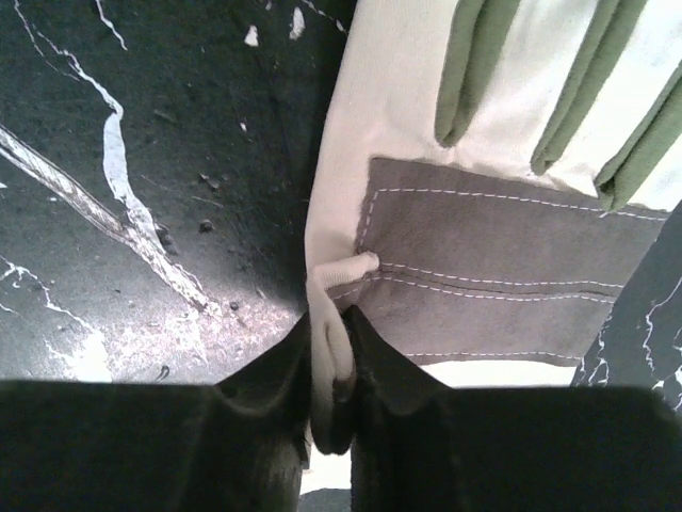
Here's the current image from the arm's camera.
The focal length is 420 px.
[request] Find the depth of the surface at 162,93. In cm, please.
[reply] I'd say 10.6cm.
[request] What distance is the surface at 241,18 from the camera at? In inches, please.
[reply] 4.0in.
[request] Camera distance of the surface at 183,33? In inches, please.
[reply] I'd say 4.0in.
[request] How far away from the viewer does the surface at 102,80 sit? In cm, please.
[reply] Around 10.2cm.
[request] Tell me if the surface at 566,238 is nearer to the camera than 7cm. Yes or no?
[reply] No.
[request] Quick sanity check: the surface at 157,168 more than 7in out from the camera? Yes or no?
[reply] No.
